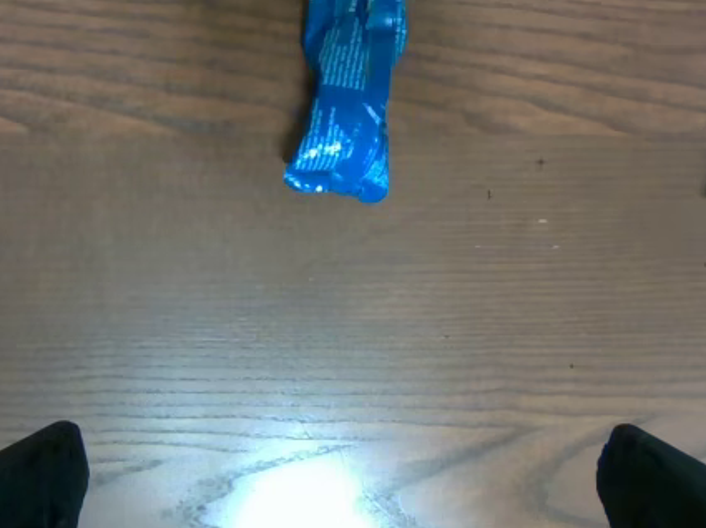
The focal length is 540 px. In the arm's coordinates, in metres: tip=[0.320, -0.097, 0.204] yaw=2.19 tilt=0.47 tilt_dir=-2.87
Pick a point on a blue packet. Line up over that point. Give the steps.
Blue packet: at (356, 14)
Spot straight below the gripper: (274, 316)
Error right in the image ≈ 0.040 m
Error up in the image ≈ 0.159 m
Image right, in the arm's axes = (cos(yaw), sin(yaw)) = (cos(2.19), sin(2.19)) = (-0.580, 0.814)
Image up, in the arm's axes = (-sin(yaw), cos(yaw)) = (-0.814, -0.580)
Move = error right × image right + error up × image up = 0.040 × (-0.580, 0.814) + 0.159 × (-0.814, -0.580) = (-0.153, -0.060) m
Goal = tip + move = (0.320, -0.097) + (-0.153, -0.060) = (0.167, -0.157) m
Distance to move = √((-0.153)² + (-0.060)²) = 0.164 m
Lined up to begin with (within 0.02 m)? 0.164 ≥ 0.02, so no
